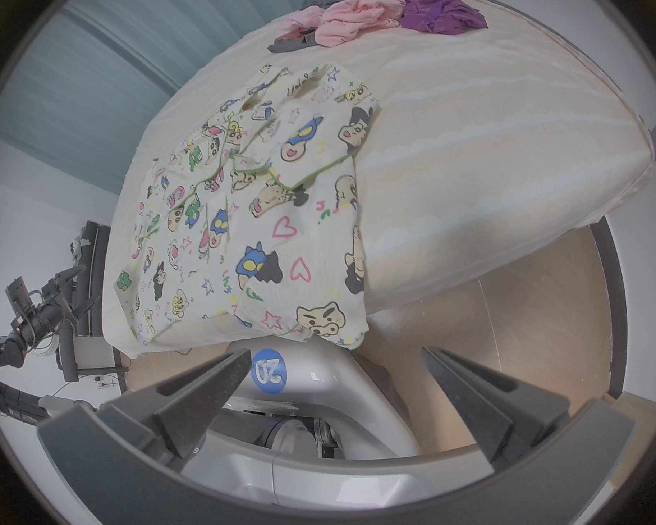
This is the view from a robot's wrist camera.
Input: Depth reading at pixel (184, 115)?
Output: 373 mm, roughly.
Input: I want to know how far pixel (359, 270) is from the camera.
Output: About 151 mm from the camera.
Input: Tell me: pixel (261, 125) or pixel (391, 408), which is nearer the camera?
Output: Pixel (261, 125) is closer to the camera.
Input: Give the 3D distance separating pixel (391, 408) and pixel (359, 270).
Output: It comes to 321 mm.
